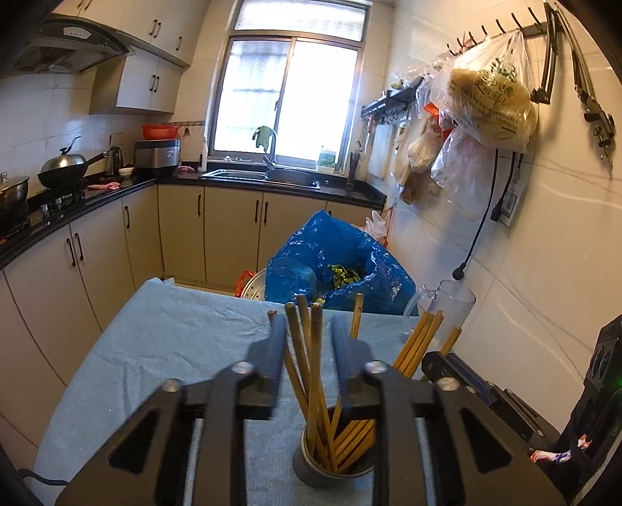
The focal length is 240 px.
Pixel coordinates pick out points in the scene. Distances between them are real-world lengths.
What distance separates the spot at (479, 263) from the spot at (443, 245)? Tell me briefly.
Looks like 19.4 cm.

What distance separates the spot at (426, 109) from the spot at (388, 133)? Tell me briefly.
Looks like 73.6 cm.

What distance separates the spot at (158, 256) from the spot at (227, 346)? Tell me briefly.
Looks like 141.2 cm.

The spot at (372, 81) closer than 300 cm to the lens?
Yep

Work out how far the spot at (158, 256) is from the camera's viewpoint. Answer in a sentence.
The spot at (158, 256) sits about 142.7 cm away.

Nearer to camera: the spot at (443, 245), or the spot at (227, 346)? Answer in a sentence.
The nearer one is the spot at (227, 346).

